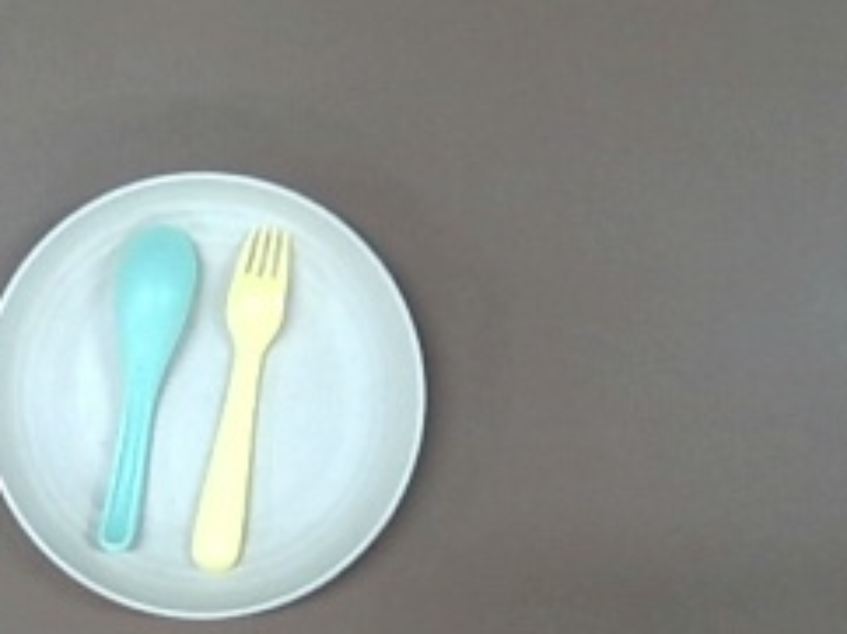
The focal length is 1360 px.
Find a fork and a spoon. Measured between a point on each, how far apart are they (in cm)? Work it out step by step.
Fork: at (264, 264), depth ~ 61.6 cm
Spoon: at (155, 285), depth ~ 60.7 cm
Offset in the image plane ~ 4.9 cm
Depth offset = 61.6 - 60.7 = 0.9 cm
Total distance = sqrt(offset in the image plane**2 + depth offset**2) = sqrt(4.9**2 + 0.9**2) = 5.0 cm
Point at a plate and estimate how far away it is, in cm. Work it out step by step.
Pixel: (341, 390)
Edges: (203, 173), (203, 618)
Span in pixels = 618 - 173 = 445 px
Real span ~ 20.1 cm
Distance from the camera = focal length * real span / span in pixels = 1360 * 20.1 / 445 = 61.4 cm
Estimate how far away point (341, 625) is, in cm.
63.1
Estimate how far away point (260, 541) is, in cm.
62.6
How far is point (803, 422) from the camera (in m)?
0.631
